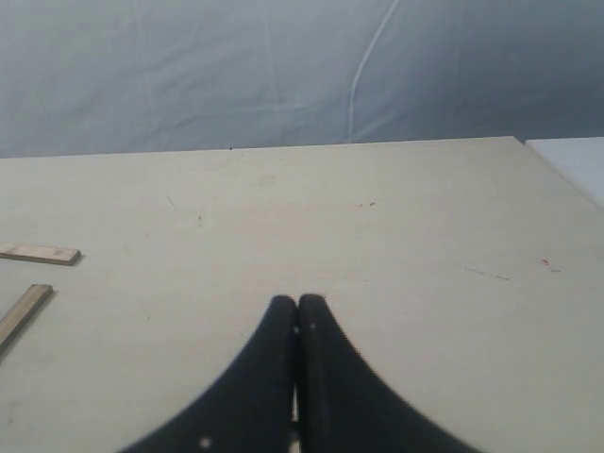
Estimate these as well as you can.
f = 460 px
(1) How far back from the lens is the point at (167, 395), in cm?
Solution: about 33.2 centimeters
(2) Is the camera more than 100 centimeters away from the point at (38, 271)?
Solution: no
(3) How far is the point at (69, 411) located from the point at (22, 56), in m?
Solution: about 0.607 meters
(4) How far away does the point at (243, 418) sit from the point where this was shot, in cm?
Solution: about 6.6 centimeters
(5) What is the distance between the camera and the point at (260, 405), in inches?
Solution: about 2.8 inches
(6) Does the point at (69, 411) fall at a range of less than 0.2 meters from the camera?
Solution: no
